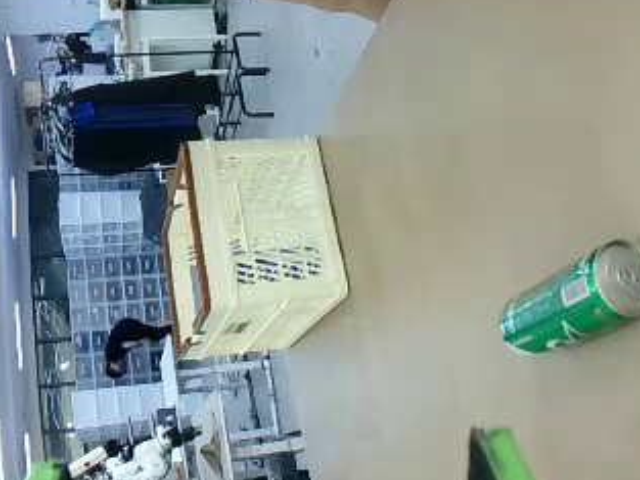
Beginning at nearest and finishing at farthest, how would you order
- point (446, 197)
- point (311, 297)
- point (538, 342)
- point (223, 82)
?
point (538, 342) → point (446, 197) → point (311, 297) → point (223, 82)

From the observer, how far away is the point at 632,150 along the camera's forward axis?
478 millimetres

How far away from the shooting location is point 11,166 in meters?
5.774

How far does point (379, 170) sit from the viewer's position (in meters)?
0.899

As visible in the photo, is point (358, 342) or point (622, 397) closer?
point (622, 397)

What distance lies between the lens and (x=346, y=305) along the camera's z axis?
1056 mm

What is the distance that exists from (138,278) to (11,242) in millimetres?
1104

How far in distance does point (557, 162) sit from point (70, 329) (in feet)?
16.674

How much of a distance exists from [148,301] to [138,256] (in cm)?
35.4

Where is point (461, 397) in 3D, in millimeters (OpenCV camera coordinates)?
(148, 164, 747)

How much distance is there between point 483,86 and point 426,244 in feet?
0.679

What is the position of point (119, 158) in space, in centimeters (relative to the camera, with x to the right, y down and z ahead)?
(-152.7, -62.1, 545.2)

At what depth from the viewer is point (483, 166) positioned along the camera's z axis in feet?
2.189

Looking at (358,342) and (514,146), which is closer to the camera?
(514,146)

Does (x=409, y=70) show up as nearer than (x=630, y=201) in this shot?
No

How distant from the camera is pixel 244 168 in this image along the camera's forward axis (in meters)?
1.060

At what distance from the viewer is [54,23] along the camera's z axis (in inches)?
227.99

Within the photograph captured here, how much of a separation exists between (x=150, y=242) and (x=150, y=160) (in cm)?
63.8

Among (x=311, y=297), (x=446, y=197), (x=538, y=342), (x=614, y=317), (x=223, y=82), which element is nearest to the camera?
(x=614, y=317)

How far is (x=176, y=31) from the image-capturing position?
20.944 feet

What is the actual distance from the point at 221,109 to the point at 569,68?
17.437 feet

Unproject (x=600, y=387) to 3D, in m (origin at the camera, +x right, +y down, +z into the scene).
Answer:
(0.215, 0.113, 0.531)

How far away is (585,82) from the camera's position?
515 mm
